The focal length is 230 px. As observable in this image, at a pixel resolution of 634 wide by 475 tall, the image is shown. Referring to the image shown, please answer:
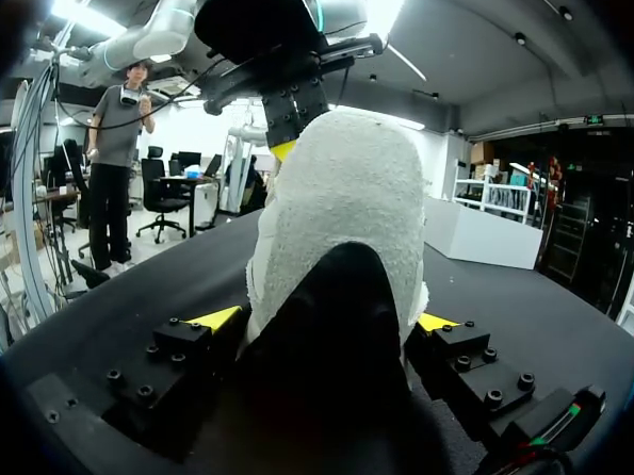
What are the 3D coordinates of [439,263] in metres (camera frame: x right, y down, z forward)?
(0.195, 0.043, 0.321)

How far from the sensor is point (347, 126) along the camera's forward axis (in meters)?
0.08

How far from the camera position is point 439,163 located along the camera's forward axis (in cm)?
435.5

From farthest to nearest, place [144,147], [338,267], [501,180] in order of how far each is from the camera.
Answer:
1. [144,147]
2. [501,180]
3. [338,267]

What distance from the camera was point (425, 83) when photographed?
340.6 cm

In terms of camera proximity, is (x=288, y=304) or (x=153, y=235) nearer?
(x=288, y=304)

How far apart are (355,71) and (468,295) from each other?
192.34 inches

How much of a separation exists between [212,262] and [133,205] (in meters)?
4.99

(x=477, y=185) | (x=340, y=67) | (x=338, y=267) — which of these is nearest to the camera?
(x=338, y=267)

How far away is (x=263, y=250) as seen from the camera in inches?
3.26

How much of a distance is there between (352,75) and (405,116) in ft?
4.79

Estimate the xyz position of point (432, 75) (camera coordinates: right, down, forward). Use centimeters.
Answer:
(214.9, -306.3, 301.3)

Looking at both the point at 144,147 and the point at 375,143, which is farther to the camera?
the point at 144,147

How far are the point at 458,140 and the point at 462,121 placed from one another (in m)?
0.49

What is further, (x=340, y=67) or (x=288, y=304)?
(x=340, y=67)

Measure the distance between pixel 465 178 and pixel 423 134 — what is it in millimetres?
1381

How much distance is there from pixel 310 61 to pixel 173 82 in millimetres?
4948

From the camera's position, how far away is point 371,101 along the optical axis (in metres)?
4.06

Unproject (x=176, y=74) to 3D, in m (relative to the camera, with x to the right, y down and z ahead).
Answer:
(-2.724, -3.091, 2.806)

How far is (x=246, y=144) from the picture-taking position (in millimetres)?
1924

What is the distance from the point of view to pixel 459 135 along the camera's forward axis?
4.04 meters

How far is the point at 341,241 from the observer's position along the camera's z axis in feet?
0.23

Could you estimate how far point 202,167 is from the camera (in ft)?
14.98
